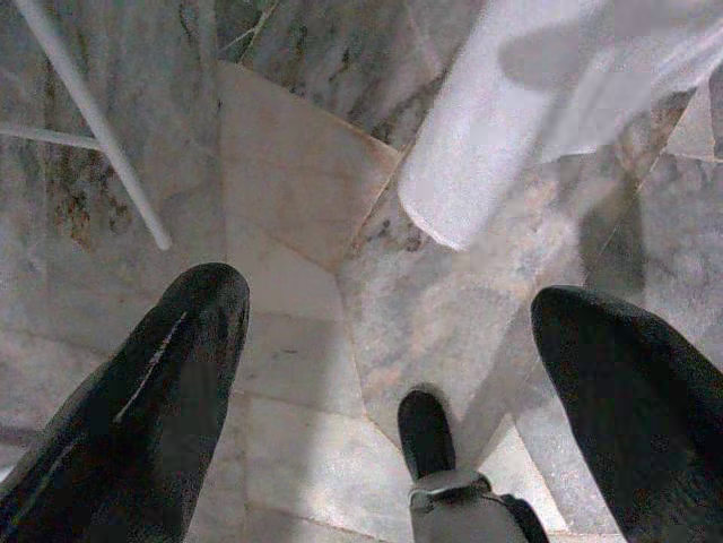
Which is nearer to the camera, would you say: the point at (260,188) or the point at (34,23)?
The point at (34,23)

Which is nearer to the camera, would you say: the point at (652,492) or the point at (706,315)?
The point at (652,492)

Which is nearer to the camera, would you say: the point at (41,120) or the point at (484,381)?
The point at (484,381)

